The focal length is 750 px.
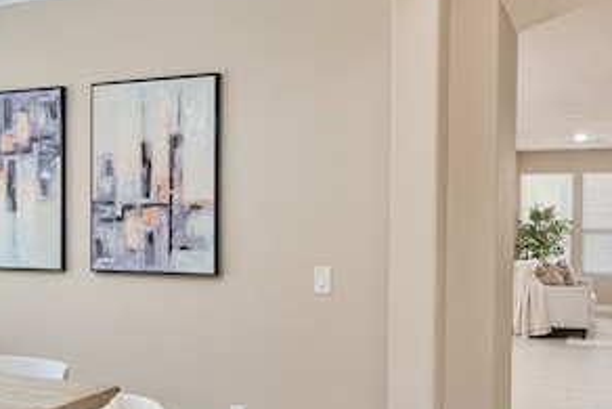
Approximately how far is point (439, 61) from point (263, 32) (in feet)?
3.16

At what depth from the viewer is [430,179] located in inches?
122

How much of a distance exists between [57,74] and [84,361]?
1.58m

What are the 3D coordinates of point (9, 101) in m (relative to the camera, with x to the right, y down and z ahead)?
(-1.68, -0.58, 4.24)

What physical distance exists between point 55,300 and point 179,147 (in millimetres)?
1158

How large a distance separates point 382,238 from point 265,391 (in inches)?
37.9

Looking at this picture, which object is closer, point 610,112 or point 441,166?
point 441,166

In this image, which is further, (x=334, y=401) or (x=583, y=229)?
(x=583, y=229)

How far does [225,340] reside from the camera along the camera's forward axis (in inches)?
147

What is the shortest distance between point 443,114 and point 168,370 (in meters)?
1.90

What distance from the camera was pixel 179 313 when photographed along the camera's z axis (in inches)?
151

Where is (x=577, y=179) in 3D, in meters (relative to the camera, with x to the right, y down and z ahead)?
(4.23, -0.38, 11.97)

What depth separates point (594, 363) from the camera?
7262 millimetres

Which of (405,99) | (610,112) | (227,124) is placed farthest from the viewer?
(610,112)

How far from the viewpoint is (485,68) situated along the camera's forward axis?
3229mm

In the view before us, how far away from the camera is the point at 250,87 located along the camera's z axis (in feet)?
12.1

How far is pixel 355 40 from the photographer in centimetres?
351

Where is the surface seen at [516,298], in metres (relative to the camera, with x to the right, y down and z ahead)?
(2.50, 1.13, 9.01)

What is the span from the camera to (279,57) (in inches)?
144

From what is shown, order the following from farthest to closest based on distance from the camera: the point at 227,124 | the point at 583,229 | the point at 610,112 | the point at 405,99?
1. the point at 583,229
2. the point at 610,112
3. the point at 227,124
4. the point at 405,99

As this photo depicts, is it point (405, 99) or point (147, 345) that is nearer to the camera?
point (405, 99)

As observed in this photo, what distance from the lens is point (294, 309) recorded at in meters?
3.60

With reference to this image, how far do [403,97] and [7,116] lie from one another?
2.36 metres
